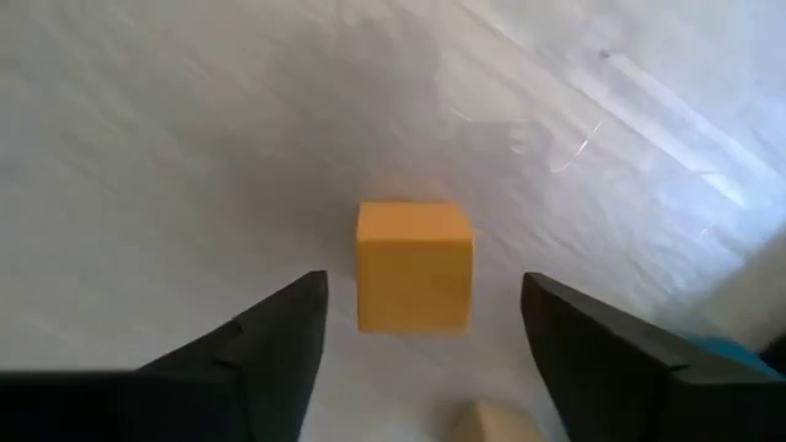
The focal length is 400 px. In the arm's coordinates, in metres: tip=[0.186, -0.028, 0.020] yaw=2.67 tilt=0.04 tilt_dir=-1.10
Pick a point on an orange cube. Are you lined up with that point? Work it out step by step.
Orange cube: at (413, 267)
Going straight down, the gripper lands at: (430, 290)
Error right in the picture ~ -0.005 m
Error up in the picture ~ 0.010 m
Picture right, in the arm's axes = (cos(yaw), sin(yaw)) = (cos(2.67), sin(2.67)) = (-0.891, 0.454)
Picture up, in the arm's axes = (-sin(yaw), cos(yaw)) = (-0.454, -0.891)
Move = error right * picture right + error up * picture up = -0.005 * (-0.891, 0.454) + 0.010 * (-0.454, -0.891) = (0.000, -0.011) m
Target = tip + move = (0.186, -0.028) + (0.000, -0.011) = (0.186, -0.039) m
Length of the move = sqrt(0.000**2 + (-0.011)**2) = 0.011 m
Lined up (within 0.02 m)? 0.011 < 0.02, so yes
